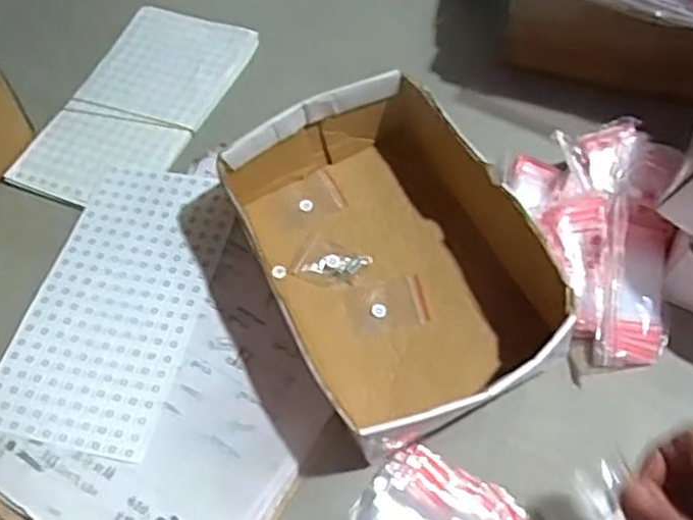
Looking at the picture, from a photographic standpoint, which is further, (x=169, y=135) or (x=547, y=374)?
(x=169, y=135)

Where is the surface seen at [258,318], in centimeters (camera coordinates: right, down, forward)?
(-6.3, 4.2, 52.3)

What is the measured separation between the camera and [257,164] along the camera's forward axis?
554 mm

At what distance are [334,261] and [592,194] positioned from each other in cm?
19.7

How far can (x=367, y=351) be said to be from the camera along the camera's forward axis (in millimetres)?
502

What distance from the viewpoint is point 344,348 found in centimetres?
50.3

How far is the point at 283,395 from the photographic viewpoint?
489 millimetres

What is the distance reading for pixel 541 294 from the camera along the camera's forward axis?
45.9cm

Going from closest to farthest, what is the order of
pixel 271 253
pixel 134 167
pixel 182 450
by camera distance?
pixel 182 450
pixel 271 253
pixel 134 167

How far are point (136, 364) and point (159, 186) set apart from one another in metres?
0.152

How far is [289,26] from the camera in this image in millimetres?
688

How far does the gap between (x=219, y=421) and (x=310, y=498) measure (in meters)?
0.078

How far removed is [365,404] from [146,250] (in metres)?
0.207

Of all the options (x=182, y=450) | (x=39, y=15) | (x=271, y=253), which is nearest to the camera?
(x=182, y=450)

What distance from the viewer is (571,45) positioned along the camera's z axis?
2.035 feet

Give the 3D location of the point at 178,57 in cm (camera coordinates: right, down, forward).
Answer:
(-15.2, -18.3, 66.3)

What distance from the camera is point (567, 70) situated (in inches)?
24.90

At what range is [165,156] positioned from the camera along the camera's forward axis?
603 millimetres

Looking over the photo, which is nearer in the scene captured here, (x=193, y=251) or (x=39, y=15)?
(x=193, y=251)

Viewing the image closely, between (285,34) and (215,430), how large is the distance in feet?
1.250

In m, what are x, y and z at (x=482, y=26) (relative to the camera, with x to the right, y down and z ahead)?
(0.124, -0.213, 0.662)

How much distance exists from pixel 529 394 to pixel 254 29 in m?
0.421
